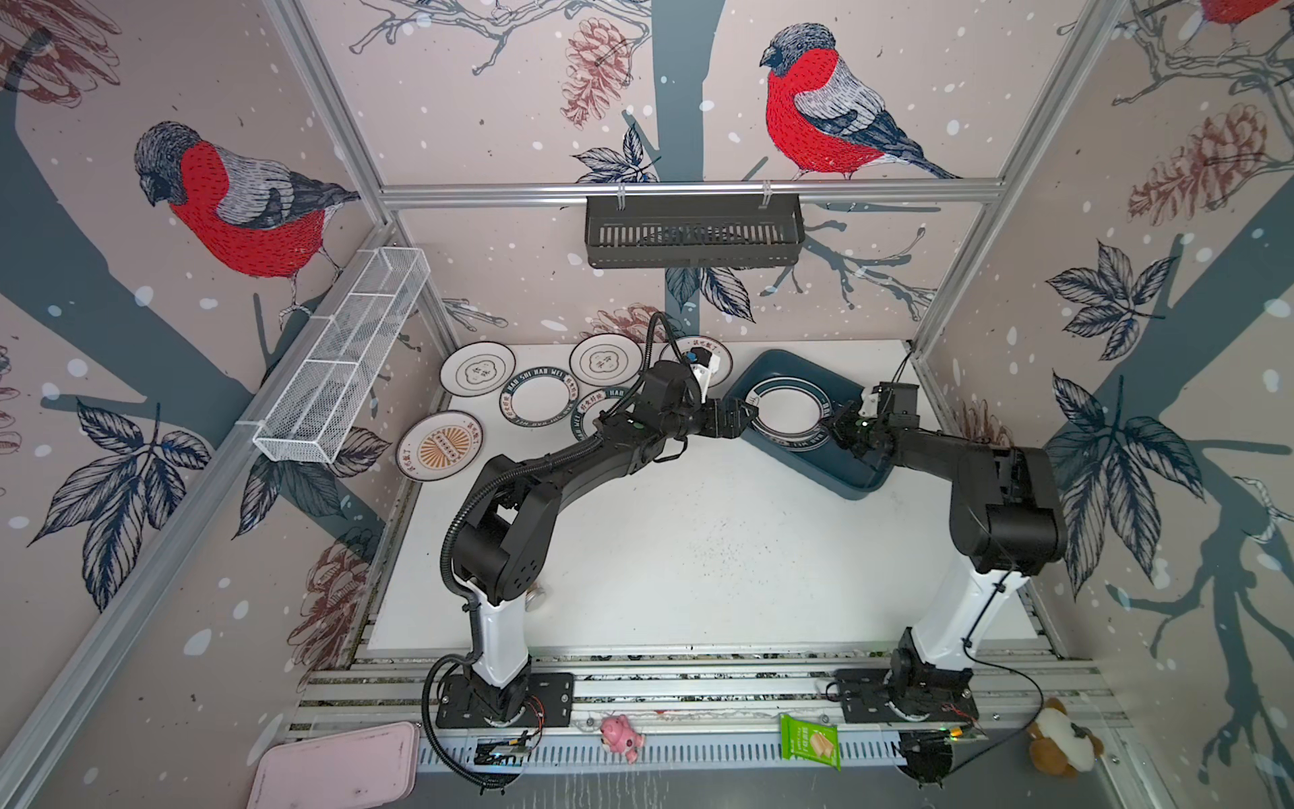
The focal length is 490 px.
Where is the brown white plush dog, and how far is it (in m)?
(1057, 745), 0.684 m
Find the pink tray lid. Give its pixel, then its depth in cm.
(360, 766), 67.7 cm
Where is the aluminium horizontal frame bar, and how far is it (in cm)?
(387, 191), 93.5 cm
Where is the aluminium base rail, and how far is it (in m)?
(683, 706), 0.741 m
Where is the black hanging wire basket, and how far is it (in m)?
(620, 232), 0.953 m
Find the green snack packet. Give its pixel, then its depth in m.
(820, 743), 0.695 m
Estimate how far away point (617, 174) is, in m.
0.95
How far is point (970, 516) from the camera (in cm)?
53.5
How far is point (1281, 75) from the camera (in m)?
0.52
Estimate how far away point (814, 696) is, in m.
0.76
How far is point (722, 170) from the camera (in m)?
0.95
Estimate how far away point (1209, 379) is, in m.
0.59
